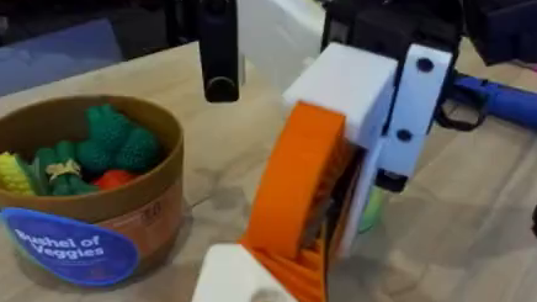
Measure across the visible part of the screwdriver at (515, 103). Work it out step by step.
Real span ≈ 4.5 cm
Endpoints: (510, 121), (520, 89)
Span in pixels = √((520 - 510)² + (121 - 89)²) = 34 px
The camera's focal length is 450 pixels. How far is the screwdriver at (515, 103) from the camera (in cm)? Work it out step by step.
Distance from the camera = focal length · real span / span in pixels = 450 · 4.5 / 34 = 59.6 cm
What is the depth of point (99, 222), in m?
0.288
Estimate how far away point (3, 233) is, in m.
0.371
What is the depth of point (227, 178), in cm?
46.6
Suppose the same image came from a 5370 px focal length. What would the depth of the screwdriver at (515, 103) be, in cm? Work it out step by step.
Distance from the camera = focal length · real span / span in pixels = 5370 · 4.5 / 34 = 710.7 cm
